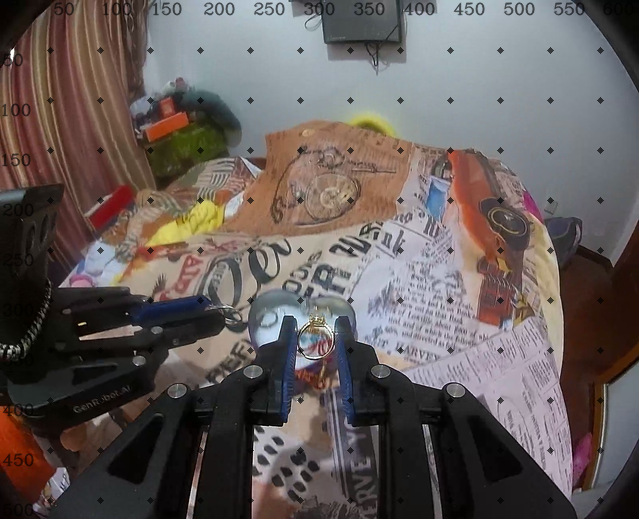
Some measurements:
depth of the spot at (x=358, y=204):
19.0 inches
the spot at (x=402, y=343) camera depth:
8.7 inches
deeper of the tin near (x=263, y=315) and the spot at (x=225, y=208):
the spot at (x=225, y=208)
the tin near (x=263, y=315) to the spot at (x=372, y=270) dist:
5.3 inches
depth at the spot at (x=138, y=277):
12.9 inches
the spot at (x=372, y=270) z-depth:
11.1 inches
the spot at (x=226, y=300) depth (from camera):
11.9 inches
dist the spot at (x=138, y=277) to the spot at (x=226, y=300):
6.8 inches
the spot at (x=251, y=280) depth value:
12.7 inches
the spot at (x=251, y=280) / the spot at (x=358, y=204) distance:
10.9 inches
